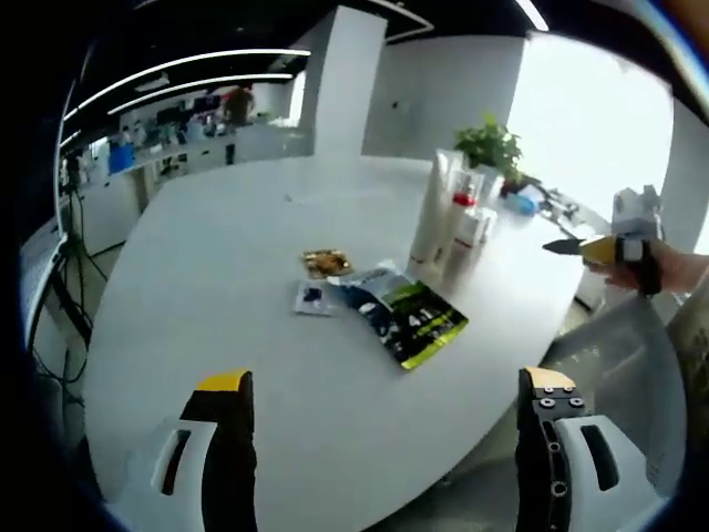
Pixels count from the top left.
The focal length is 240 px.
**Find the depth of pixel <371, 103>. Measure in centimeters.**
About 275.6 centimeters

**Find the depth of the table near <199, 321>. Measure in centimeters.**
About 21.4 centimeters

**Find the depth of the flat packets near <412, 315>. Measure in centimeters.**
About 27.7 centimeters

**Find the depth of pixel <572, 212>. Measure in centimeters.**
About 100.5 centimeters

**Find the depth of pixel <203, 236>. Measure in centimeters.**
About 35.1 centimeters

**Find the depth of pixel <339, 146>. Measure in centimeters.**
About 259.5 centimeters

